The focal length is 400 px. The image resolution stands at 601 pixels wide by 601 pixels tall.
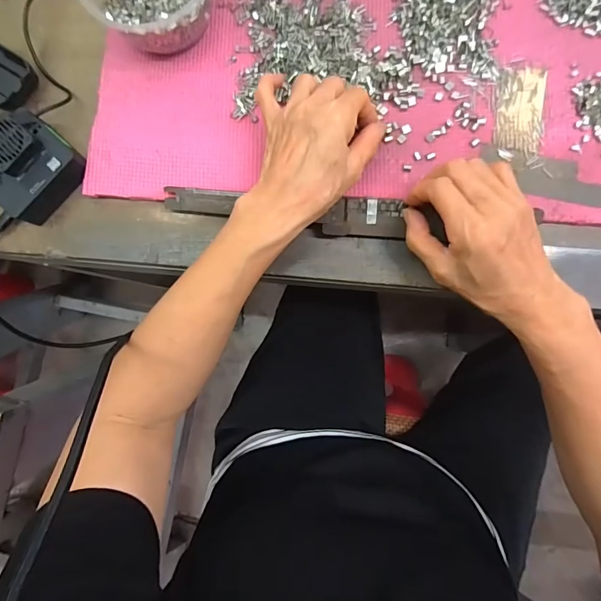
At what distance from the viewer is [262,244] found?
286 mm

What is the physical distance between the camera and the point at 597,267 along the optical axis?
0.34 meters

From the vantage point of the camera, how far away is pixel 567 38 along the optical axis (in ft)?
1.11

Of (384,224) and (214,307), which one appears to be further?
(384,224)

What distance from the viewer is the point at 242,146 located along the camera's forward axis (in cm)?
35.0

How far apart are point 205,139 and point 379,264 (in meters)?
0.19

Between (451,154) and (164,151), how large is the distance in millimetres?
255

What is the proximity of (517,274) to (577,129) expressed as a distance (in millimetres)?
165

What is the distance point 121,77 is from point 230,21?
11.4cm

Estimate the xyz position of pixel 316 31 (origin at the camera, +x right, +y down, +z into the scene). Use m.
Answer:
(0.013, -0.243, 0.343)

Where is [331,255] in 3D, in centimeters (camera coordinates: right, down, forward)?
(2.7, -4.1, 35.6)

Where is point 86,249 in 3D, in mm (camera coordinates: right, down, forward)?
(-201, -49, 361)

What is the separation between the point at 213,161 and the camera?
35.0 cm

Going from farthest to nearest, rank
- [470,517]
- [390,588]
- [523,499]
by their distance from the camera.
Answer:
1. [523,499]
2. [470,517]
3. [390,588]

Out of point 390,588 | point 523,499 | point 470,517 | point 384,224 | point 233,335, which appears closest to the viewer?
point 390,588

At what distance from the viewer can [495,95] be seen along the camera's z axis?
34.0cm

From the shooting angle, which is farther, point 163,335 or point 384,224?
point 384,224

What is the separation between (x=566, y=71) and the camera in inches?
13.28

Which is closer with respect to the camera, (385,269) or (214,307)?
(214,307)

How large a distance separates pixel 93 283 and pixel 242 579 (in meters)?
1.04

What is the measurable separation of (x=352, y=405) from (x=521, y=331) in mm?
273

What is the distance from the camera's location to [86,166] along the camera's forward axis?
349mm

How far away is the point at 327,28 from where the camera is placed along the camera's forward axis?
34.3cm
